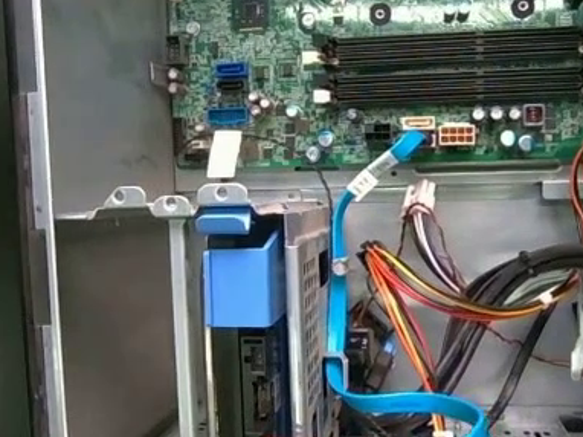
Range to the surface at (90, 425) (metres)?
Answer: 0.257 m
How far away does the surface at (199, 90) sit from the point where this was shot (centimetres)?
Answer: 35.0 cm
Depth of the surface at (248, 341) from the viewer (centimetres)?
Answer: 20.7 cm
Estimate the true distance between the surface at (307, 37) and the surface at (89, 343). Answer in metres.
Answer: 0.193 m
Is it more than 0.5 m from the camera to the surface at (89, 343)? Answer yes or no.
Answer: no
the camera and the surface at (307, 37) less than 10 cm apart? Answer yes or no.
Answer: no
